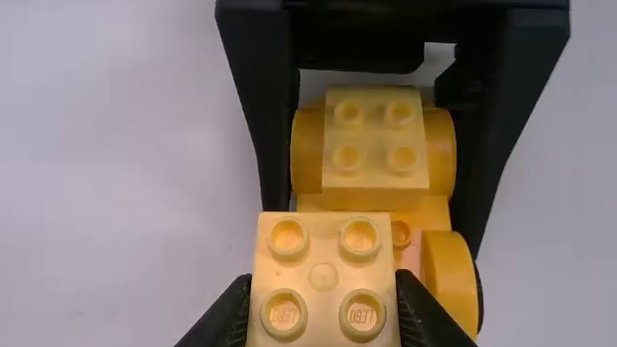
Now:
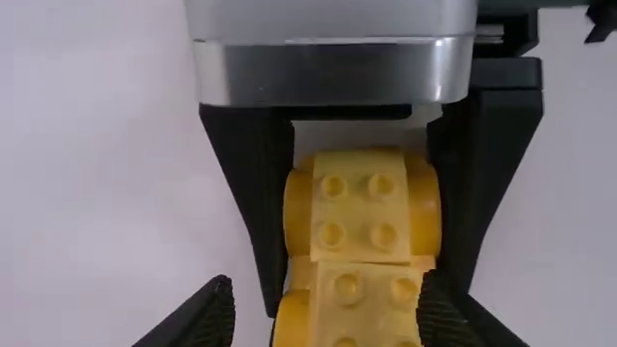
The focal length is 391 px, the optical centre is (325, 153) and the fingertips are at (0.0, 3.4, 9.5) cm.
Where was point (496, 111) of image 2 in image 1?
[523, 30]
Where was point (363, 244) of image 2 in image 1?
[380, 168]
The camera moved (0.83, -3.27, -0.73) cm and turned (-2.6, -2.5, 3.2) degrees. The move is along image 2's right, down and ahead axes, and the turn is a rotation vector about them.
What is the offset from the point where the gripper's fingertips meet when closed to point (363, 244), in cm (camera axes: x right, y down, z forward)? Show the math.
In image 1: (380, 168)
Lens distortion: small
Corrected for the turn = (380, 168) rotated by (2.6, 2.5, -3.2) degrees = (398, 147)
Disparity in y = 147 − 244 = -97 px
Pixels from centre = 147 − 153 = -6 px
Depth = (focal length × move down − pixels from centre × move ahead) ÷ disparity = (391 × (-3.27) − (-6) × (-0.73)) ÷ (-97) = (-1278.57 − 4.38) ÷ (-97) = -1282.95 ÷ (-97) = 13.2 cm
Right of the camera = (x − centre x) × depth ÷ focal length = (363 − 325) × 13.2 ÷ 391 = 1.3 cm
Down from the camera = (y − centre y) × depth ÷ focal length = (244 − 153) × 13.2 ÷ 391 = 3.1 cm
Offset = (right, down, depth) − fingertips = (1.3, 3.1, 13.2) − (0.0, 3.4, 9.5) = (1.3, -0.3, 3.7) cm
Would closing now pinch that exact spot? no
